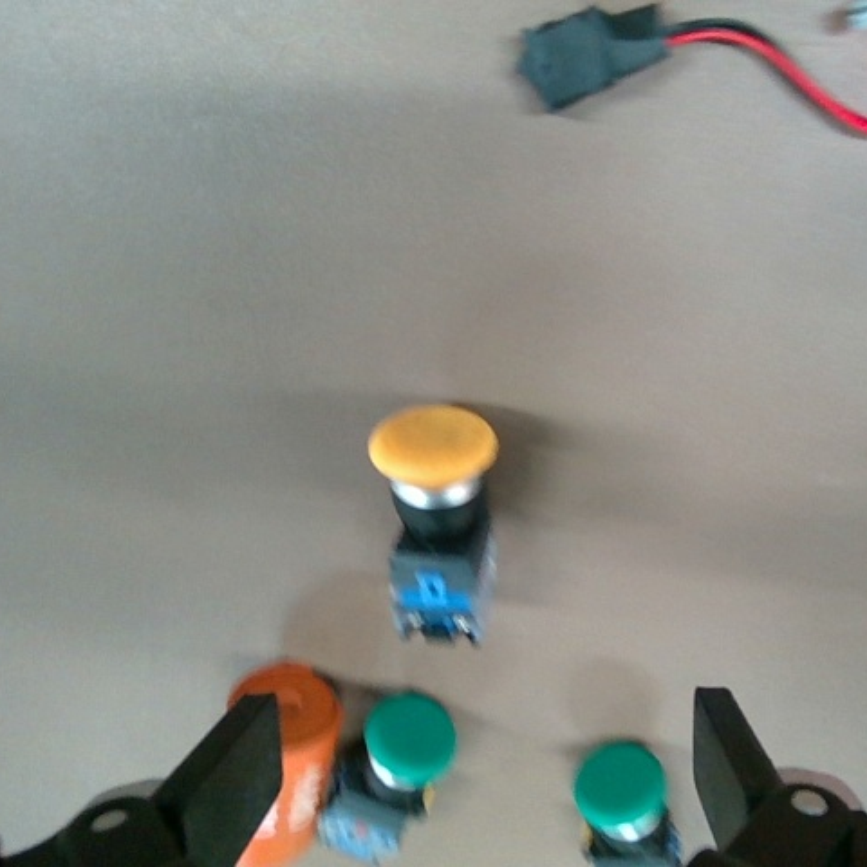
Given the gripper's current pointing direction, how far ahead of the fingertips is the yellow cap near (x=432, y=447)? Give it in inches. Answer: 2.3 inches or so.
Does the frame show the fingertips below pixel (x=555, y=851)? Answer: No.
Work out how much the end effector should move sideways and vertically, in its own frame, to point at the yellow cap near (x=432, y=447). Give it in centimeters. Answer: Move 2.1 centimeters to the left and 5.6 centimeters up.
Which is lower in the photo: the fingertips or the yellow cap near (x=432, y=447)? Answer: In the photo, the fingertips appear lower than the yellow cap near (x=432, y=447).
